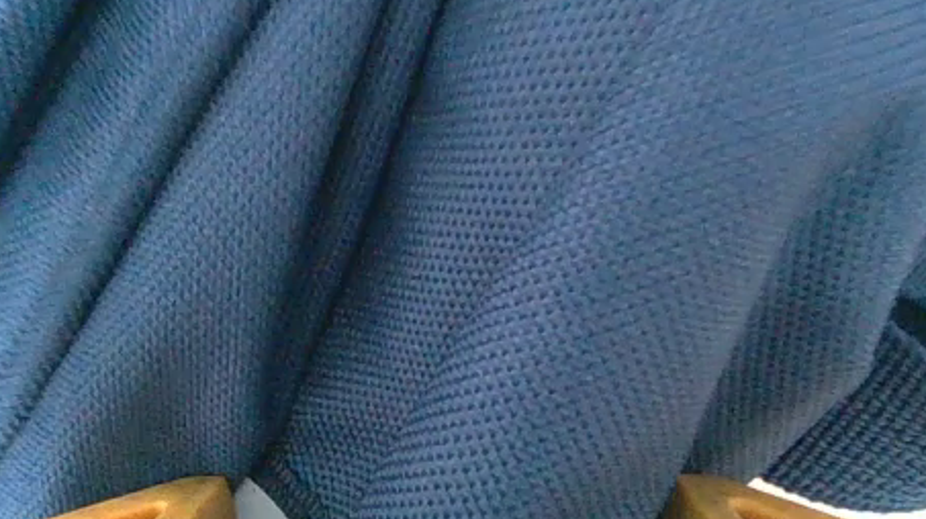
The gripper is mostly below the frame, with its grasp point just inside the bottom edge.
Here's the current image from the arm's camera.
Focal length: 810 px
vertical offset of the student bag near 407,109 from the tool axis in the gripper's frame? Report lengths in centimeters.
Up 4.7 cm
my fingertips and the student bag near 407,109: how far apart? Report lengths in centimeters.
Around 4.8 cm
